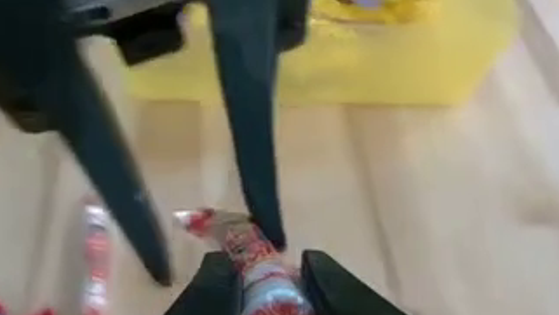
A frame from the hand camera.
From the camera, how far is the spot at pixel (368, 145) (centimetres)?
It's about 36.8 cm away.
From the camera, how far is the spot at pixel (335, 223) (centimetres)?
It's about 32.5 cm away.
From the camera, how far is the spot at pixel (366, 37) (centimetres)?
It's about 35.0 cm away.
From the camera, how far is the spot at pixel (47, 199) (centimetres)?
It's about 32.3 cm away.
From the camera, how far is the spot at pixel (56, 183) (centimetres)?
It's about 33.2 cm away.
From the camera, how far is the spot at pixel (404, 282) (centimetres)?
It's about 30.3 cm away.
